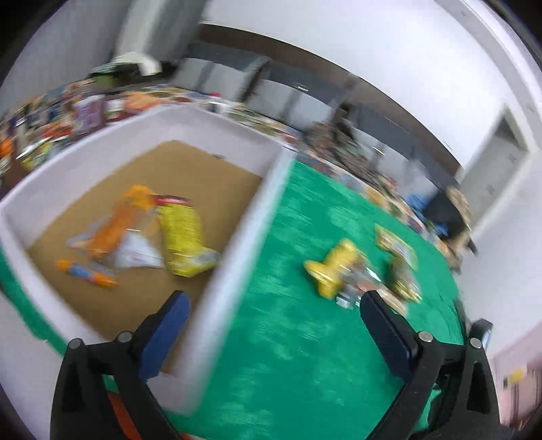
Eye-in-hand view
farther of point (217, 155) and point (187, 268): Point (217, 155)
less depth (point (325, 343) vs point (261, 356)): Point (261, 356)
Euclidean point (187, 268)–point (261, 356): 14.3 centimeters
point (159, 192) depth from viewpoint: 32.7 centimeters
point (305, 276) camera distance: 33.9 centimeters
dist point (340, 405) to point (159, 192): 44.3 centimeters
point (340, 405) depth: 19.9 centimeters
